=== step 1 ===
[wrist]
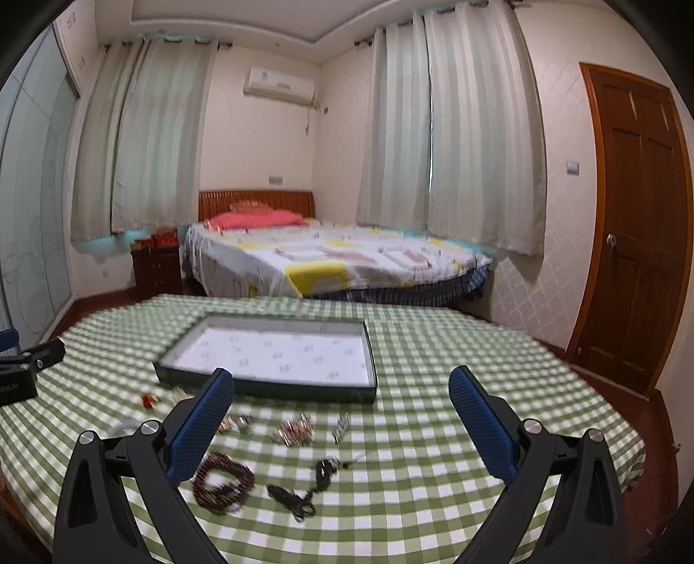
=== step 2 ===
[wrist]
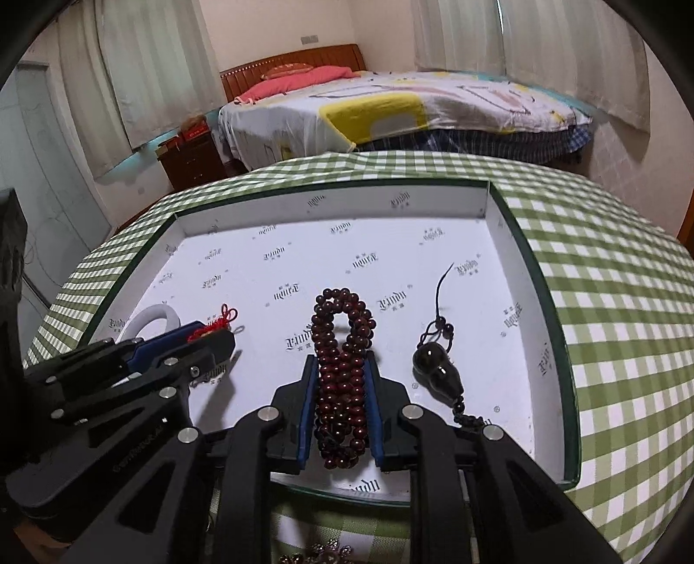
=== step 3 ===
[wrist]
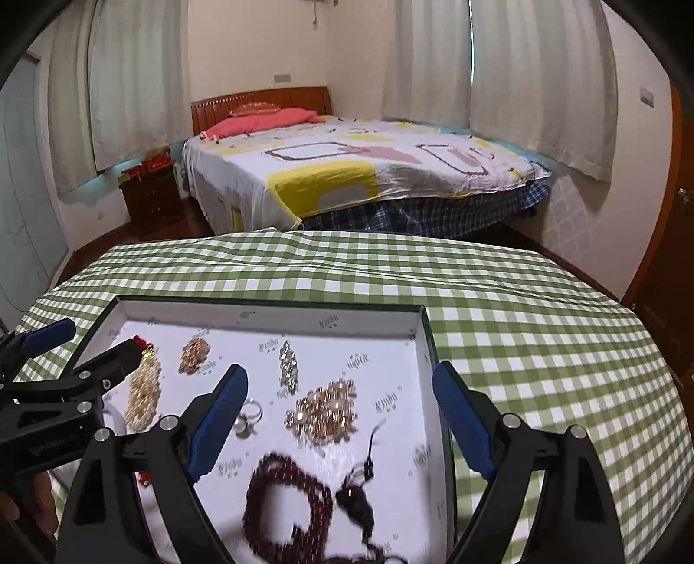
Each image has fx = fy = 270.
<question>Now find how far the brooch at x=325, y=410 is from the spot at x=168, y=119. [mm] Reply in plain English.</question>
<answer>Straight-line distance, the spot at x=168, y=119 to the brooch at x=325, y=410: 2393 mm.</answer>
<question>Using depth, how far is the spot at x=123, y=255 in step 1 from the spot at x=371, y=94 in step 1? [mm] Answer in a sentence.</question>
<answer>The distance from the spot at x=123, y=255 in step 1 to the spot at x=371, y=94 in step 1 is 2719 mm.</answer>
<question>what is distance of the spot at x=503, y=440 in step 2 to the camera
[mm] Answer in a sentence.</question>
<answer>By my estimate, the spot at x=503, y=440 in step 2 is 58 mm from the camera.</answer>
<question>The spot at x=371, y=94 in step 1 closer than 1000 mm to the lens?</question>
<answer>no</answer>
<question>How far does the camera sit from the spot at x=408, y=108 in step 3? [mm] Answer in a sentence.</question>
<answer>The camera sees the spot at x=408, y=108 in step 3 at a depth of 1465 mm.</answer>
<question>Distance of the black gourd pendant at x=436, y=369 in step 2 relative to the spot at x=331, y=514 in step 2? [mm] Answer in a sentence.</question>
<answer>Measured point to point, the spot at x=331, y=514 in step 2 and the black gourd pendant at x=436, y=369 in step 2 are 82 mm apart.</answer>
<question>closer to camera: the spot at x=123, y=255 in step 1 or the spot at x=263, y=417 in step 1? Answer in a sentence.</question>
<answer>Comparing the spot at x=123, y=255 in step 1 and the spot at x=263, y=417 in step 1, the smaller distance from the camera belongs to the spot at x=263, y=417 in step 1.</answer>
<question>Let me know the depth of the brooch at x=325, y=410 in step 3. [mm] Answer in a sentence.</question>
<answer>Measured from the camera, the brooch at x=325, y=410 in step 3 is 165 mm away.</answer>
